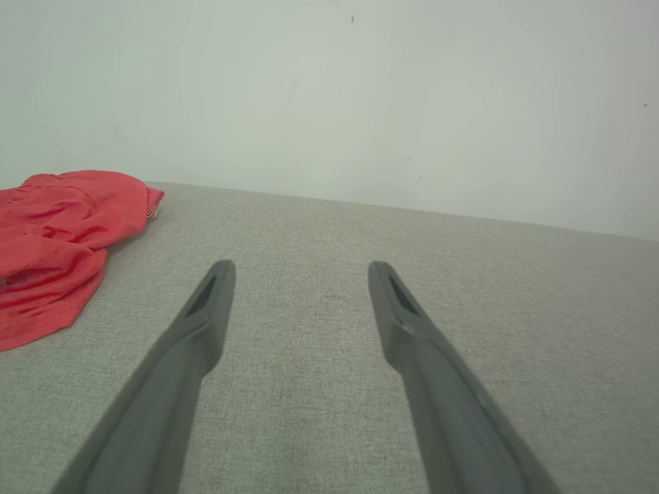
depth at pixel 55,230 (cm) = 25.1
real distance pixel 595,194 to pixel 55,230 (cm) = 91.8
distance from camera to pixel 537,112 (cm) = 63.8
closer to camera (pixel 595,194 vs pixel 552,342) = pixel 552,342
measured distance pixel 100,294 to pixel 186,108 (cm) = 44.1
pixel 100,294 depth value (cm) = 23.4
